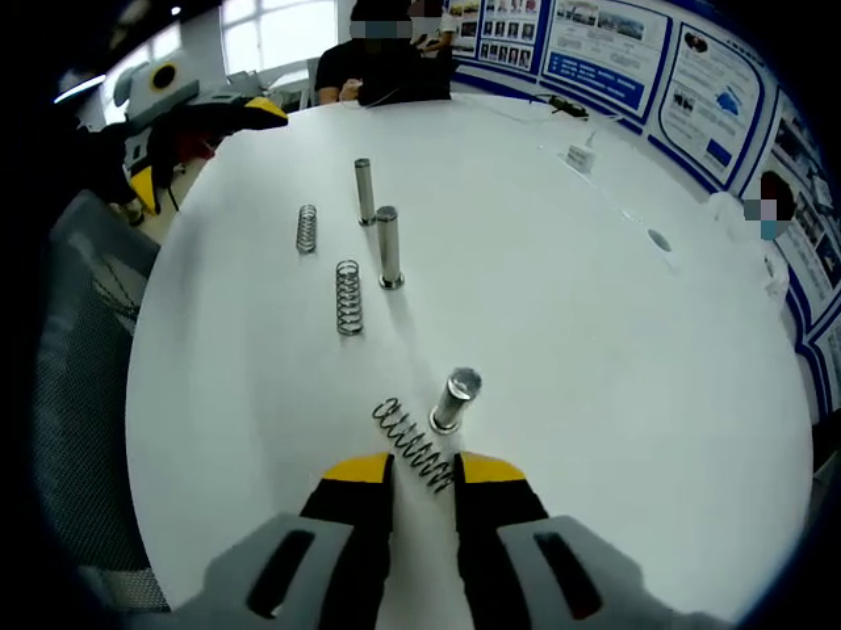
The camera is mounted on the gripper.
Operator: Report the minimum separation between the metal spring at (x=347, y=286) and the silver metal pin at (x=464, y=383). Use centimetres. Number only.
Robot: 6.4
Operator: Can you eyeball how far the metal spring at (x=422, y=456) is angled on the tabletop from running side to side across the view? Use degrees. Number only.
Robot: 52
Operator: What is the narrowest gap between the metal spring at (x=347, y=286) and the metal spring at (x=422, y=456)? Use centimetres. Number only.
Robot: 4.4
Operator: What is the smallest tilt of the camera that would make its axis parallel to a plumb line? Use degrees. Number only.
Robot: 34
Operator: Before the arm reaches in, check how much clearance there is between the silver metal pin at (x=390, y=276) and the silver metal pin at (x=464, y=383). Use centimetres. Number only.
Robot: 8.3
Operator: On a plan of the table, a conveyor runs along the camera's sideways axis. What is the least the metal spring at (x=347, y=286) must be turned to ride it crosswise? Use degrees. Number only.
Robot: 13
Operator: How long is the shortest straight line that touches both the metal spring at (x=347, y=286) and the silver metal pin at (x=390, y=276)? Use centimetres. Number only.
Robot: 1.4
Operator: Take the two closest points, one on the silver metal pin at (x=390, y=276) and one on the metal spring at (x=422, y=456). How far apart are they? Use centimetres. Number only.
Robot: 7.2
